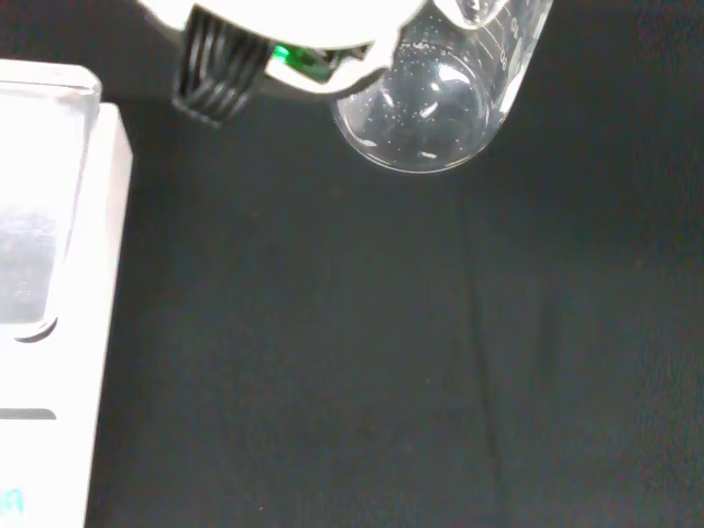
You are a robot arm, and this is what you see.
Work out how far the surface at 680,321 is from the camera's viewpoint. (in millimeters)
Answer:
It's about 431 millimeters away.
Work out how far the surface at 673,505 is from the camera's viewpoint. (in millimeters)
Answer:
It's about 385 millimeters away.
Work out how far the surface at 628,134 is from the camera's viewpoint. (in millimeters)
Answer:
It's about 478 millimeters away.
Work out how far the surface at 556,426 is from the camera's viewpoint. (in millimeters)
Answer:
It's about 394 millimeters away.
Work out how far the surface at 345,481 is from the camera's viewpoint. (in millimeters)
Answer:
It's about 368 millimeters away.
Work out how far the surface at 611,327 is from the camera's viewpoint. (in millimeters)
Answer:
It's about 423 millimeters away.
